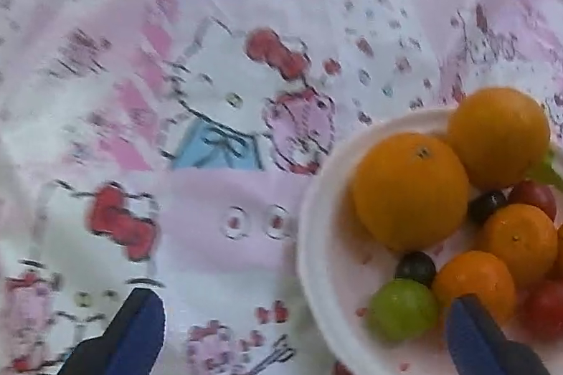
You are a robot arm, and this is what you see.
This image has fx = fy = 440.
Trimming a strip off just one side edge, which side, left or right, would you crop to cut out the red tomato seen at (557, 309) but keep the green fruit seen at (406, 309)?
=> Right.
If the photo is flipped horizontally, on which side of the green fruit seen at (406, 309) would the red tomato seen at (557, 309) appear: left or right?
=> Left.
